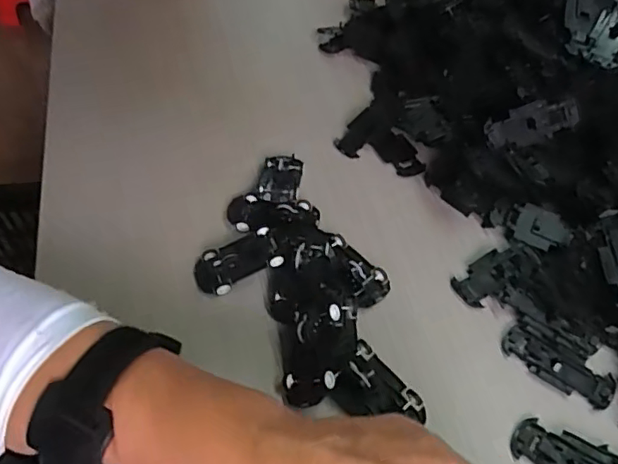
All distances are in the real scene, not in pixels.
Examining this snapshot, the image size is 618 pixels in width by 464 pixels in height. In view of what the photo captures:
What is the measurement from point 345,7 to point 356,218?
0.285 metres

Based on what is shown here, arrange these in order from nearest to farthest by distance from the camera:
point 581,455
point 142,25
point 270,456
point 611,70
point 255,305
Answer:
1. point 270,456
2. point 581,455
3. point 255,305
4. point 611,70
5. point 142,25

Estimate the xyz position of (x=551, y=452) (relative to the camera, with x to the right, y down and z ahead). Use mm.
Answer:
(130, 118, 299)

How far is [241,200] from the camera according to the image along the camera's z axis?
401 mm

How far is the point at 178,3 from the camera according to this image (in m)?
0.607

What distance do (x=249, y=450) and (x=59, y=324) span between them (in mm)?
108

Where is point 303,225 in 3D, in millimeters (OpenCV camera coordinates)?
(-4, -5, 388)

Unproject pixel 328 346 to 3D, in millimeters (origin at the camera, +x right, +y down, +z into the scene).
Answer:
(11, 65, 318)

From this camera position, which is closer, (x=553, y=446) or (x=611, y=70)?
(x=553, y=446)

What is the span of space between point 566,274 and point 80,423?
29.7cm

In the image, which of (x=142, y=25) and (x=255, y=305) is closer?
(x=255, y=305)

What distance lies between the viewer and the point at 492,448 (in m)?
0.302

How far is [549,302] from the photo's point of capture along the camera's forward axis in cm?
35.3

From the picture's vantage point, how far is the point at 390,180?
0.429 m

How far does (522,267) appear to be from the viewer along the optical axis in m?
0.367

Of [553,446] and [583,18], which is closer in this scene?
[553,446]

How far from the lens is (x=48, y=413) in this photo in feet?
0.753

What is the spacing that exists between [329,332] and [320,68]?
0.295 metres

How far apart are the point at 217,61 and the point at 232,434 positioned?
43.7cm

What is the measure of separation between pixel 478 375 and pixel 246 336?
0.140m

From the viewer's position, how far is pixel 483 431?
307mm

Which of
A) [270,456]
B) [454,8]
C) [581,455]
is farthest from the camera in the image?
[454,8]

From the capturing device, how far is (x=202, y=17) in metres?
0.598
